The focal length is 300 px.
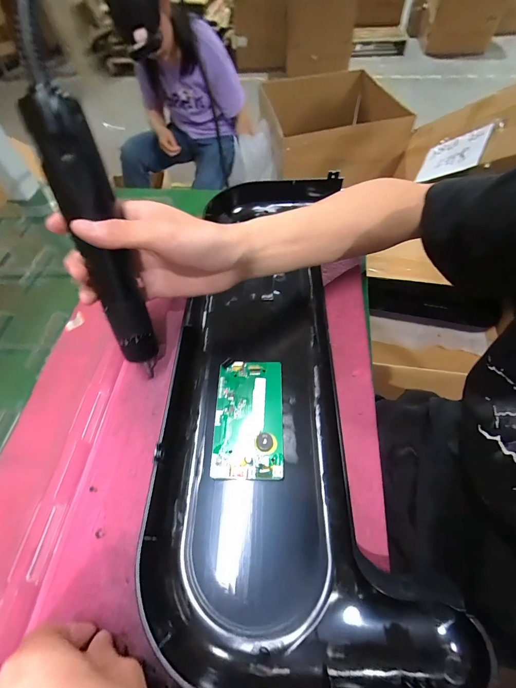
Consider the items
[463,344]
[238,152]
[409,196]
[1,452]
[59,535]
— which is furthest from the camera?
[238,152]

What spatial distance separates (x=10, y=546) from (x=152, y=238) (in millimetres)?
257

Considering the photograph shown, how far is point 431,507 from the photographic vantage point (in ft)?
1.204

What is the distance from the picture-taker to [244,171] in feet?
4.329

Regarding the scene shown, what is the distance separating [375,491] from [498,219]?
9.85 inches

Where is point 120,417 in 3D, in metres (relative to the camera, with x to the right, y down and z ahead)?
(-0.129, 0.068, 0.285)

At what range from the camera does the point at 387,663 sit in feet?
0.592

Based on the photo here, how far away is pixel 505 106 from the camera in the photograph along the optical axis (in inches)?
34.30

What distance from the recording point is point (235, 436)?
266 millimetres

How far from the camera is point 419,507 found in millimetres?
376

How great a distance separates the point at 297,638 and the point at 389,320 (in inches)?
36.02

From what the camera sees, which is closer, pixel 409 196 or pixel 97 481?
pixel 97 481

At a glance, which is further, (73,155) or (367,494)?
(367,494)

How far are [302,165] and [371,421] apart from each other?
1.239 metres

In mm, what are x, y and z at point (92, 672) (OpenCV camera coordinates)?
(-77, 153, 142)

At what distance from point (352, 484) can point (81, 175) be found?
30.3 centimetres

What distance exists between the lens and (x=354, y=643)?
18.9 centimetres

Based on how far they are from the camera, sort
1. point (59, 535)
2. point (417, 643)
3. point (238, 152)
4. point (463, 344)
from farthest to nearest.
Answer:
1. point (238, 152)
2. point (463, 344)
3. point (59, 535)
4. point (417, 643)

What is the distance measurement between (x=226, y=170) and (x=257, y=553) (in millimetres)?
1619

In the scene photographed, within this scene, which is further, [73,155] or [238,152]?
[238,152]

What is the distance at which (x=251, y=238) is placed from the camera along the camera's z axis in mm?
261

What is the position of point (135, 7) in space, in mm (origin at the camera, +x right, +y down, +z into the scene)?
(-344, -948, 859)

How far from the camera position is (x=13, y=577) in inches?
8.62
